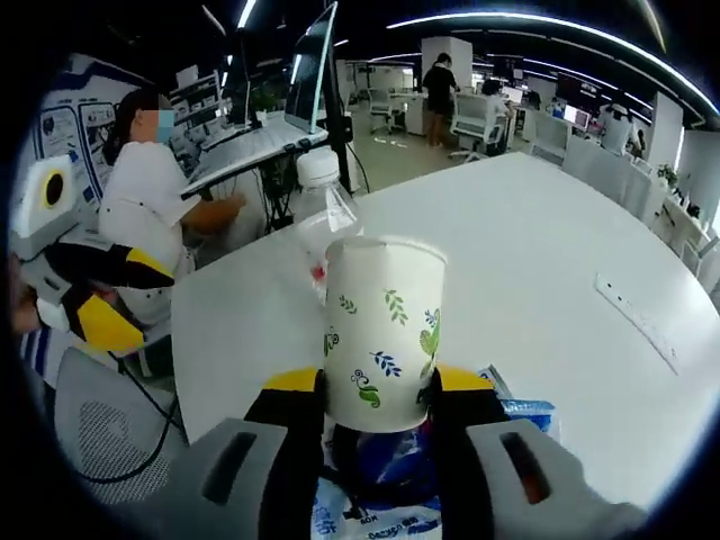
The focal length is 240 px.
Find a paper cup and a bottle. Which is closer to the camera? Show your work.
Paper cup: at (384, 303), depth ≈ 8.7 cm
Bottle: at (326, 210), depth ≈ 17.7 cm
Comparison: 8.7 < 17.7
Answer: paper cup
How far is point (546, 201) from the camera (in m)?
0.45
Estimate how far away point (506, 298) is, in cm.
26.6
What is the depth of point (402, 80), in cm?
399.8
